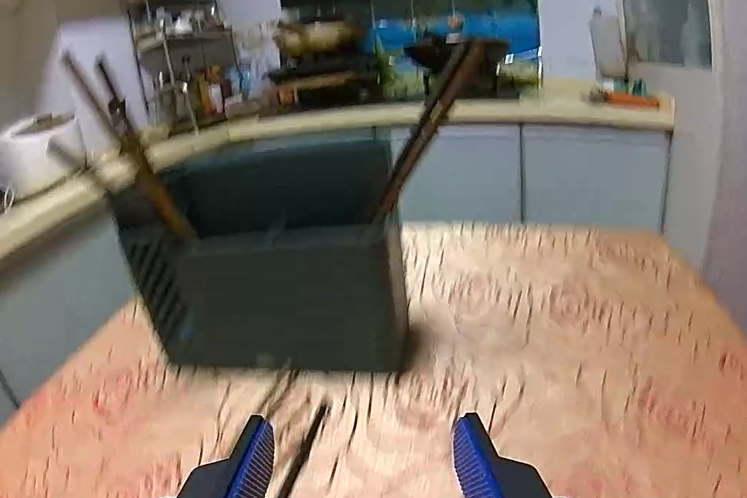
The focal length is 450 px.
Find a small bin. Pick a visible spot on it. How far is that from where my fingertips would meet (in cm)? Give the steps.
Where the fingertips would meet: at (367, 440), depth: about 12.9 cm
Small bin: at (288, 277), depth: about 29.1 cm
Ahead = object depth - fingertip depth = 29.1 - 12.9 = 16.2 cm
Right of the fingertips: about -5.0 cm
Down from the fingertips: about -6.2 cm
Total distance = sqrt(ahead^2 + right^2 + down^2) = sqrt(16.2^2 + (-5.0)^2 + (-6.2)^2) = 18.1 cm
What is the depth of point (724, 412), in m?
0.231
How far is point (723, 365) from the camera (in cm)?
27.0
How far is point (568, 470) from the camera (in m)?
0.229
